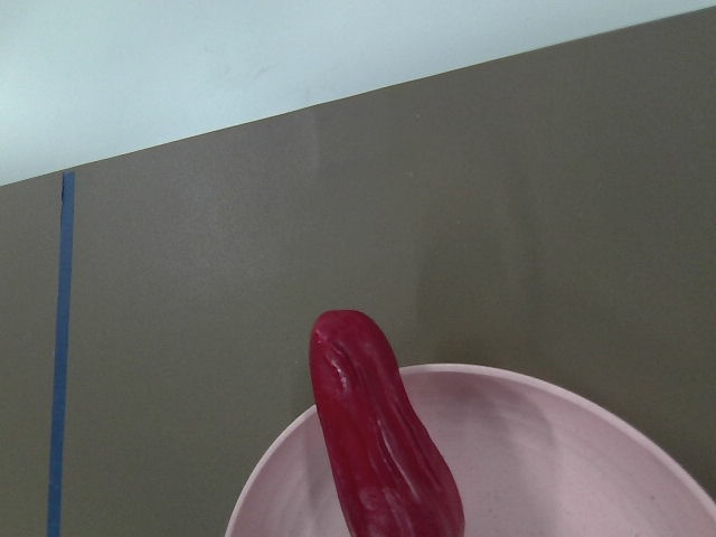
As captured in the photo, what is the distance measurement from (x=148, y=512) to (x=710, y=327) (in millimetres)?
275

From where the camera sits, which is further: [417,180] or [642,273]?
[417,180]

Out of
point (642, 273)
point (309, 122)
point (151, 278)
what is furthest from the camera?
point (151, 278)

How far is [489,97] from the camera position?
0.767 feet

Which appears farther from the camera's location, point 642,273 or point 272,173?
point 272,173

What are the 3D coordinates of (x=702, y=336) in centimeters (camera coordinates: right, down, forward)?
(12.7, 2.4, 19.1)

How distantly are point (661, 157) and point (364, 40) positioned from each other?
0.776ft

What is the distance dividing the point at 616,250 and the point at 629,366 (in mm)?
46

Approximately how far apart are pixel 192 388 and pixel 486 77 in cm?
21.1

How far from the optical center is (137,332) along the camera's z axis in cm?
29.1

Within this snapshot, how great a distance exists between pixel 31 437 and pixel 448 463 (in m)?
0.25

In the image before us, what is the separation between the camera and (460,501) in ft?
0.62

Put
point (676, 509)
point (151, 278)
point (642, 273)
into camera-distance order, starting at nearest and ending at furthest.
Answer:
point (676, 509), point (642, 273), point (151, 278)

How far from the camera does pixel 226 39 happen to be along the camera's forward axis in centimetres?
42.3

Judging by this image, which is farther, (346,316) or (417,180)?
(417,180)

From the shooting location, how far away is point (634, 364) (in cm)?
19.8

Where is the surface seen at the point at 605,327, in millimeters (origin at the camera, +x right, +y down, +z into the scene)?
(97, 22, 204)

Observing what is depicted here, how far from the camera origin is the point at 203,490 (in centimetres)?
26.2

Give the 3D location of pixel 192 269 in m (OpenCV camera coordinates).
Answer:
(-0.090, -0.001, 0.283)

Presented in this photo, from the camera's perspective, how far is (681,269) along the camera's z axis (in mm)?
197

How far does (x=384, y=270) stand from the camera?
9.51 inches

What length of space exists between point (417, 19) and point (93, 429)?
331 mm

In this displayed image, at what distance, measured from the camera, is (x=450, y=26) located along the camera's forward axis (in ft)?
1.14
